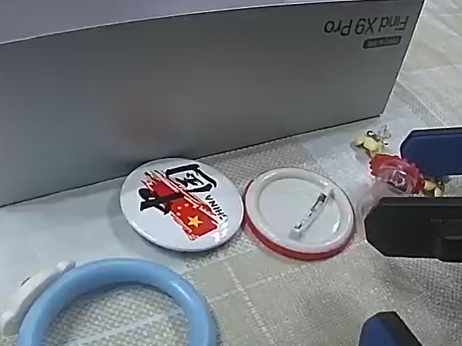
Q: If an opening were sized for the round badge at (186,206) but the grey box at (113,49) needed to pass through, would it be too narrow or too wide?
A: Too narrow
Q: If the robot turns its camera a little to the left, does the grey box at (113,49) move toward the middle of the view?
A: Yes
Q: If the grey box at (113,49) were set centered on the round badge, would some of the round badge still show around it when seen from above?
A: No
